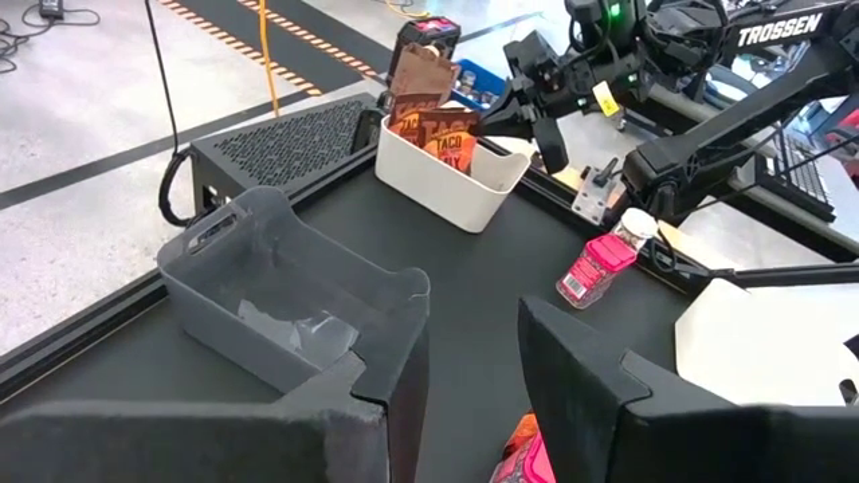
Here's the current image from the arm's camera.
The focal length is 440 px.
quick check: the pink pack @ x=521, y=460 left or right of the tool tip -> right
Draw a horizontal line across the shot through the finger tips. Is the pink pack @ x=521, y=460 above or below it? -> below
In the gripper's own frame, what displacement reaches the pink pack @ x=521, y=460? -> 5.5 centimetres to the right, 20.5 centimetres down, 15.2 centimetres forward
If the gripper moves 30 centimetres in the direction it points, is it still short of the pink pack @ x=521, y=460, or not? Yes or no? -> no
